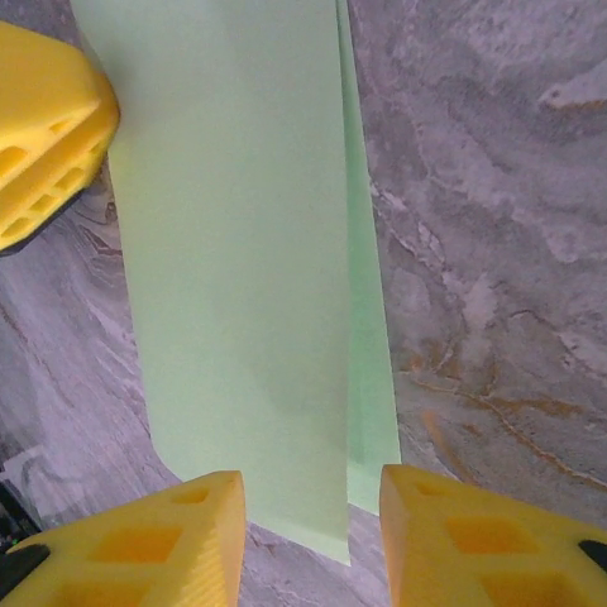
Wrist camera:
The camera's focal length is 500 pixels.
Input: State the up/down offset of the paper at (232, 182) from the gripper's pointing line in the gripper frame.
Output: 0.047 m up
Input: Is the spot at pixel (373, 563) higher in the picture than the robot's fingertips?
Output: No
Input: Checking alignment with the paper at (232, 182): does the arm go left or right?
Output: Left
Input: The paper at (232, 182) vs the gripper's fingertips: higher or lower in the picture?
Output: Higher
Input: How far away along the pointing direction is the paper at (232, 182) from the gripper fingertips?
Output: 0.051 m
